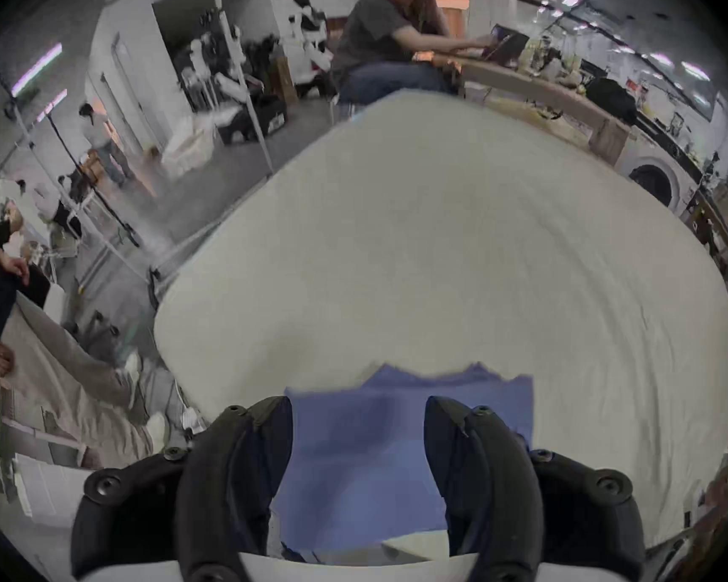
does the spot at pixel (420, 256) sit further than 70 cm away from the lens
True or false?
false

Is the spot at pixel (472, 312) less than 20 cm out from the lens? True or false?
false

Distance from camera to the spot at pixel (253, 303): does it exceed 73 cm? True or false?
false

